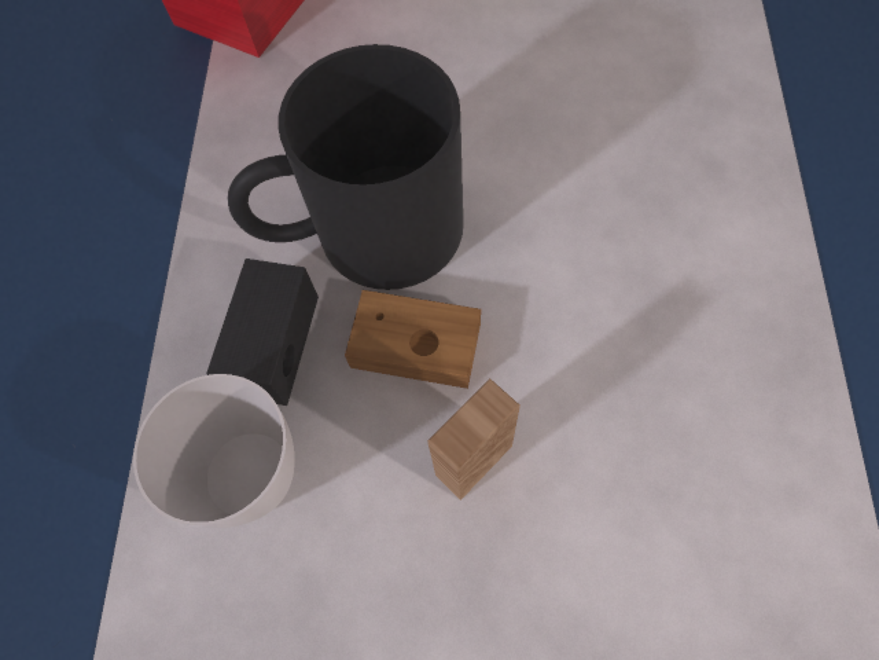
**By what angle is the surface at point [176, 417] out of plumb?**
7 degrees.

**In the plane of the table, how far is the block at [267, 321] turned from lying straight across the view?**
79 degrees.

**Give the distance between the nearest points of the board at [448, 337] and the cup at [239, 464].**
1.9 inches.

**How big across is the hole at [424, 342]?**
0.6 inches.

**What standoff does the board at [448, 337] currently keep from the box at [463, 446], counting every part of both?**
0.8 inches.

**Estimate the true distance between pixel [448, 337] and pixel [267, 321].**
3.6 inches.

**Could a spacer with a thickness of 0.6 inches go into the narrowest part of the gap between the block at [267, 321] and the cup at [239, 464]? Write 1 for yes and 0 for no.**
0

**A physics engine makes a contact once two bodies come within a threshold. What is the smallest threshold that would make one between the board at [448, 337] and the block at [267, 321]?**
1.1 inches.

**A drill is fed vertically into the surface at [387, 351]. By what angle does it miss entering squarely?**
0 degrees.

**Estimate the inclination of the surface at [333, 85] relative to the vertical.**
0 degrees.

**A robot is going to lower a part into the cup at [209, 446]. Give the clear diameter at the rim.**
2.5 inches.

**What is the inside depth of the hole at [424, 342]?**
0.4 inches.

